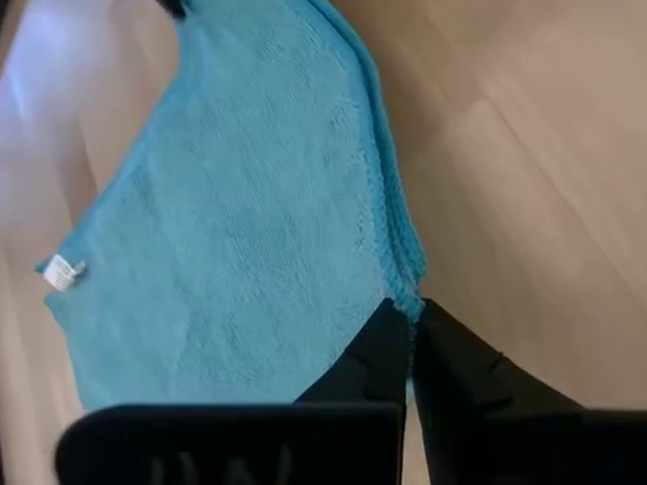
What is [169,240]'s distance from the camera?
23.6cm

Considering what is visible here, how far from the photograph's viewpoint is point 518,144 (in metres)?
0.127

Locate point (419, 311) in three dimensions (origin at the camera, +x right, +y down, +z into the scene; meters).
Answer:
(0.021, 0.015, 0.093)

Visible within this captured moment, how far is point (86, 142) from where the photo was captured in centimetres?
33.4

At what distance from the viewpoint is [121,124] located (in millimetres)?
300

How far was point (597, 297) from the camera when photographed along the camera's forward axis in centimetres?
11.1

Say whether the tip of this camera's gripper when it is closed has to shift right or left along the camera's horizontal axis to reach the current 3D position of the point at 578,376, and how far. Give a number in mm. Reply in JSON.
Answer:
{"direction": "right", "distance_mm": 49}

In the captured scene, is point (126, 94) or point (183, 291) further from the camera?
point (126, 94)

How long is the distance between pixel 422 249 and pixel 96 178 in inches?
10.32

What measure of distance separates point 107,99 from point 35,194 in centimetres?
14.4

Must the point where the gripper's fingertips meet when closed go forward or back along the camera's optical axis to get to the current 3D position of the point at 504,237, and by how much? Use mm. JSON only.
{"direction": "forward", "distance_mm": 21}

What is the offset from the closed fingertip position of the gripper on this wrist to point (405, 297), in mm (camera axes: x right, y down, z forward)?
(-2, -7, -2)

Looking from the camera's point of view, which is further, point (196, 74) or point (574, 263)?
point (196, 74)

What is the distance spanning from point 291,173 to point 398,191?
2.11 inches

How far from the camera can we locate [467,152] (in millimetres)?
138

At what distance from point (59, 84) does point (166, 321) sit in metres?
0.254

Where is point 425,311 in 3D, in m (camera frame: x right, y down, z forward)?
(0.022, 0.015, 0.093)

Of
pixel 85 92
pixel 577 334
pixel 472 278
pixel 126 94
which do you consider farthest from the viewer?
pixel 85 92

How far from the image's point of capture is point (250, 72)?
0.198 metres

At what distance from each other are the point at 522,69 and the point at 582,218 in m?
0.049

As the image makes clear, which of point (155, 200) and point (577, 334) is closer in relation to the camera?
point (577, 334)

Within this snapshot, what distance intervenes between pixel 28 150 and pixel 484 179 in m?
0.425

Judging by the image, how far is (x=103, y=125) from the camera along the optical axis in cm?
31.8

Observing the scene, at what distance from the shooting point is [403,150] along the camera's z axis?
15.4 centimetres

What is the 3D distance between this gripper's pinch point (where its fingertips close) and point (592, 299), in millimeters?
52

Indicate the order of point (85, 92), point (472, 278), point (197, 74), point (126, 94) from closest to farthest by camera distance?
point (472, 278), point (197, 74), point (126, 94), point (85, 92)

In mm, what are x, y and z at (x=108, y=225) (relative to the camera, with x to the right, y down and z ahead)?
(-130, -10, 280)
